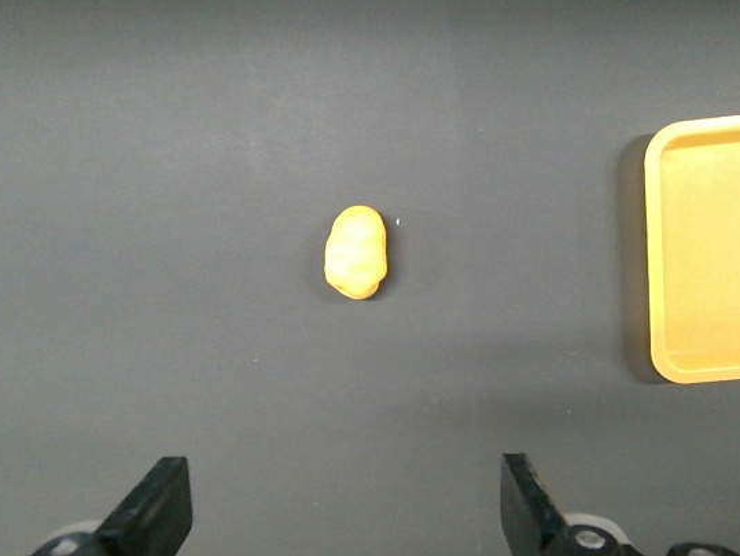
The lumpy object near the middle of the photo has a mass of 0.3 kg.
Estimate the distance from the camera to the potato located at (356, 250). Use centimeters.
about 52.8 cm
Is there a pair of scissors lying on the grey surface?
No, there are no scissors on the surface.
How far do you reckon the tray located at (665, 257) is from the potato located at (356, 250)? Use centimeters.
about 32.2 cm
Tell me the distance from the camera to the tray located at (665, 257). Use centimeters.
about 54.7 cm
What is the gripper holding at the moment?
Nothing
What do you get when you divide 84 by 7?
84 divided by 7 is 12.
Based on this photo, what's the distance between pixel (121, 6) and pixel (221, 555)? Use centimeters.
about 61.9 cm
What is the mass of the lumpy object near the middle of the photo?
Its mass is 0.3 kg.
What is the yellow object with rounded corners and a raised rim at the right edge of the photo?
It is a shallow tray.
